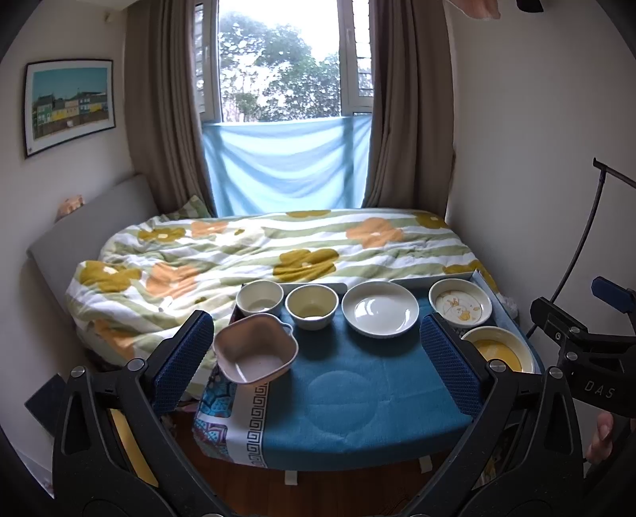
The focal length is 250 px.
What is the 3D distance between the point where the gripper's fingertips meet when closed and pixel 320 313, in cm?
43.6

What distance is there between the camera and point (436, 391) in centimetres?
34.9

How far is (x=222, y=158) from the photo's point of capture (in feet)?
5.126

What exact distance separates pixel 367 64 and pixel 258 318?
1663 millimetres

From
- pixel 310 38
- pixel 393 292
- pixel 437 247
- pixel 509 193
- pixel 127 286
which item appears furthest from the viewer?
pixel 310 38

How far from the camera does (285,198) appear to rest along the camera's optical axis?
171.0 centimetres

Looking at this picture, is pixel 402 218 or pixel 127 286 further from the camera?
pixel 402 218

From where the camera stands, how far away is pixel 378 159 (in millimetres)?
1433

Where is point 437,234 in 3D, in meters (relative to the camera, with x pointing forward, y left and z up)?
(1.186, -0.633, 0.050)

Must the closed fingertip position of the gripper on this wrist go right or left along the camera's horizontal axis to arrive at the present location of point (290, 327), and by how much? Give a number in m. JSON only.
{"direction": "left", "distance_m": 0.052}

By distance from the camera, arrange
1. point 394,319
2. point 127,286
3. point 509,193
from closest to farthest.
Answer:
point 394,319 → point 127,286 → point 509,193

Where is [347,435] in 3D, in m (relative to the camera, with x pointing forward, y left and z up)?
(0.300, -0.048, -0.307)

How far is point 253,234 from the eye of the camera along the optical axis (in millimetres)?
1225

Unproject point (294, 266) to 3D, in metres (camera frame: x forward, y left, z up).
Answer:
(1.028, 0.099, -0.094)

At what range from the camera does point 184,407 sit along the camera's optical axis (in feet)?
2.780

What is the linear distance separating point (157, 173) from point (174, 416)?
5.083 ft

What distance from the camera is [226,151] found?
1546 millimetres

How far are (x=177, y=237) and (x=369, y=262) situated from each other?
99.9 centimetres

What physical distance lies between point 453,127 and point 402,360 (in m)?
1.428

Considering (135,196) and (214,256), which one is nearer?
(214,256)

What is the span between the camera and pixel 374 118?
130.8cm

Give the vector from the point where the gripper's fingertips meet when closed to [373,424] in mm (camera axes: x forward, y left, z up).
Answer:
(182, -92, -262)

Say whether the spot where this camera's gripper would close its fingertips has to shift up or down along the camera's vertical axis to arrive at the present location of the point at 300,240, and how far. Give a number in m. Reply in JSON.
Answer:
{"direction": "up", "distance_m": 0.054}

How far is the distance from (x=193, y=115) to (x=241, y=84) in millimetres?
386

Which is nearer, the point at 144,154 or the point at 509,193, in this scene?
the point at 509,193

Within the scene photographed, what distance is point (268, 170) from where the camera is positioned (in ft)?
5.311

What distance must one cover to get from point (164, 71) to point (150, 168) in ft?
2.285
